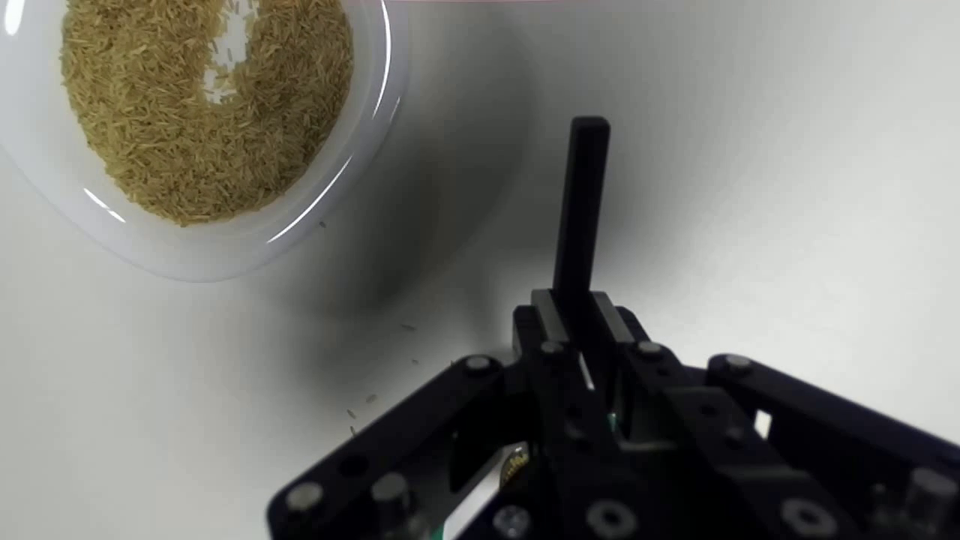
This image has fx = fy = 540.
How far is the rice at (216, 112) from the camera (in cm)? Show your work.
Actual span ≈ 14.6 cm
Opposite edges: (75, 112), (339, 112)
Apparent span = 339 − 75 = 264 px
Distance = focal length × actual span / apparent span = 540 × 14.6 / 264 = 29.9 cm
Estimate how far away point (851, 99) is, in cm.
27.4
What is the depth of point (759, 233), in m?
0.286
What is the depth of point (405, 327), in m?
0.309
